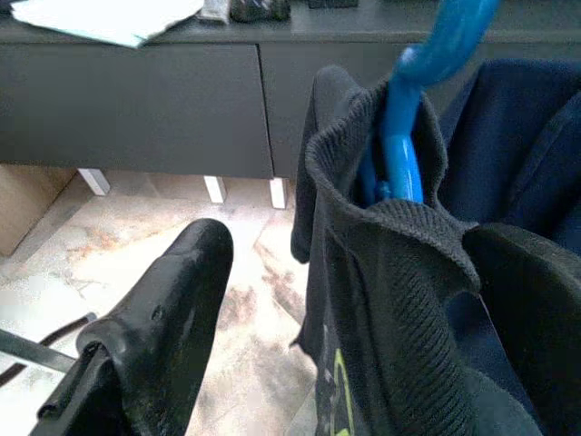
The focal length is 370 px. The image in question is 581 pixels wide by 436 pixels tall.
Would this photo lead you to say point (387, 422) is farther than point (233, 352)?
No

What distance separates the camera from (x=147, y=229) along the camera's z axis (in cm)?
110.1

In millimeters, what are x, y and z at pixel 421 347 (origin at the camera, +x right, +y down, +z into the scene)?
(25, 25, 68)

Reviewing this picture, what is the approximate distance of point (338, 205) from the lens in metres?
0.076

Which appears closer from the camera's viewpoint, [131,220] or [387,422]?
[387,422]

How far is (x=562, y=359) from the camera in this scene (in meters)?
0.067

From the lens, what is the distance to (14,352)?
0.416 m

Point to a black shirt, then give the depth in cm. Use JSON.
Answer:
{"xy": [399, 299], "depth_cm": 7.0}

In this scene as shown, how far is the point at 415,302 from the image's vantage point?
0.069 metres

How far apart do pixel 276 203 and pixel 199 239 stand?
3.332 feet

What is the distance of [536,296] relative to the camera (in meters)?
0.072

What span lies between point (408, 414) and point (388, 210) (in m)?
0.039

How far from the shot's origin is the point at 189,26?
67.6 cm

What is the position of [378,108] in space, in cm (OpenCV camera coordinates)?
(2.0, -2.4, 8.4)

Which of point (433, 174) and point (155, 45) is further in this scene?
point (155, 45)

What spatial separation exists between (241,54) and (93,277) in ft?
2.389

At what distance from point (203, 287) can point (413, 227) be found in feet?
0.141

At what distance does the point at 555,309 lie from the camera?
0.224 feet
